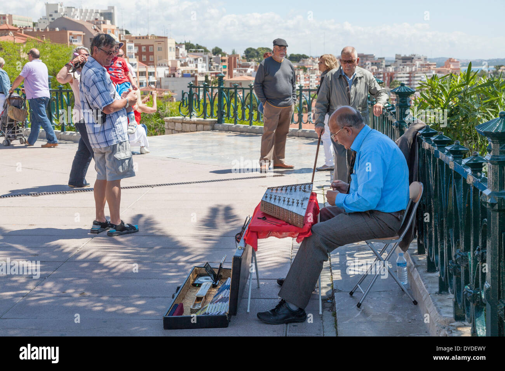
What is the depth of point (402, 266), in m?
4.203
